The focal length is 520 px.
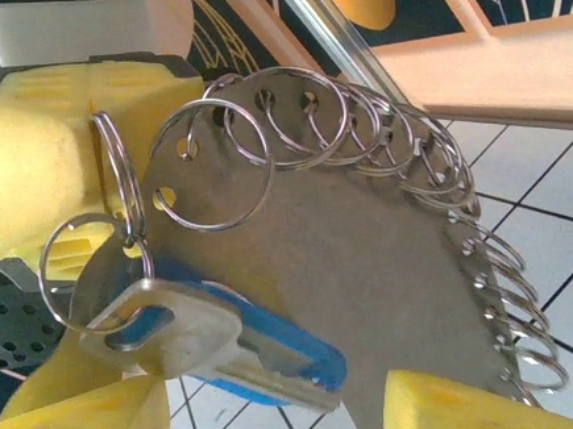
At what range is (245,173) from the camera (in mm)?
117

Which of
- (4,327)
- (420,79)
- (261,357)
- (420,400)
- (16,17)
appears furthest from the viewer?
(420,79)

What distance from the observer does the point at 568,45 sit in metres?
0.476

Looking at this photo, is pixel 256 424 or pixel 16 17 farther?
pixel 256 424

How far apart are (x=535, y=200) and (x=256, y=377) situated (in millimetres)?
451

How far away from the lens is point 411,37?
0.662 meters

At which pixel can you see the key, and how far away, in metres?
(240,349), 0.099 metres

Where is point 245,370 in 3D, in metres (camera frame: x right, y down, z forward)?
(-0.008, 0.031, 0.103)

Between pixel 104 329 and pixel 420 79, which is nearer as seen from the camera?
pixel 104 329

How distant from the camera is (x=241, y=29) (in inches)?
29.04

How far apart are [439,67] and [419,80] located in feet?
0.220

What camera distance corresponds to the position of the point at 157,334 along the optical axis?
0.283ft

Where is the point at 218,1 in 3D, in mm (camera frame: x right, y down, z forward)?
(-96, -297, 718)

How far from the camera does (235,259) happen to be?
109mm

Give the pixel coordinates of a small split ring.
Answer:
(87, 274)

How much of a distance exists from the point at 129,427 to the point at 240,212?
0.053m

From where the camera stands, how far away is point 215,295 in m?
0.089

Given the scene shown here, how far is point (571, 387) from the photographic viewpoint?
0.347 metres

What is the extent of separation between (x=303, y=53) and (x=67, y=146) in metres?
0.727
